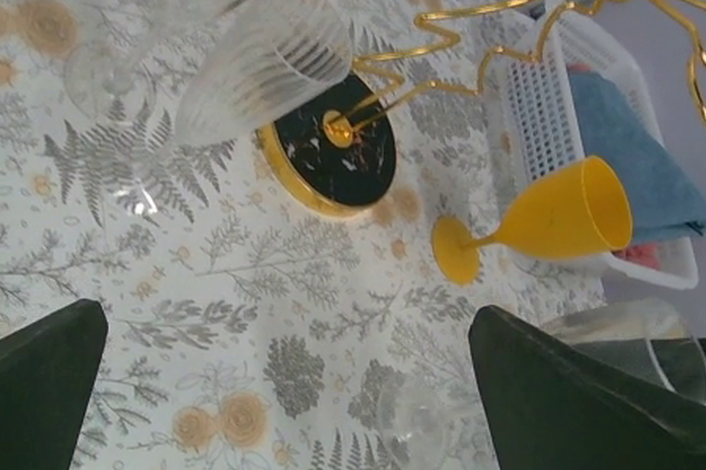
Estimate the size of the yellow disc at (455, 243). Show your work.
Actual span ≈ 7.2 cm
Edges: (455, 217), (455, 282)
Apparent span = 282 - 217 = 65 px
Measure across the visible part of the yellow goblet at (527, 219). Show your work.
Actual span ≈ 18.3 cm
Edges: (433, 241), (626, 198)
Apparent span = sqrt((626 - 433)^2 + (241 - 198)^2) = 198 px
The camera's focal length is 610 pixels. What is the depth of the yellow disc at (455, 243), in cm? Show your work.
Depth = focal length * actual span / apparent span = 610 * 7.2 / 65 = 67.6 cm
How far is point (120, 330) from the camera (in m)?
0.40
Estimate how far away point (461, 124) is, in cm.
72.6
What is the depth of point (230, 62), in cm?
29.9
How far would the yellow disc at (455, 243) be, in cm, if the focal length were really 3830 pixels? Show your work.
Depth = focal length * actual span / apparent span = 3830 * 7.2 / 65 = 424.2 cm
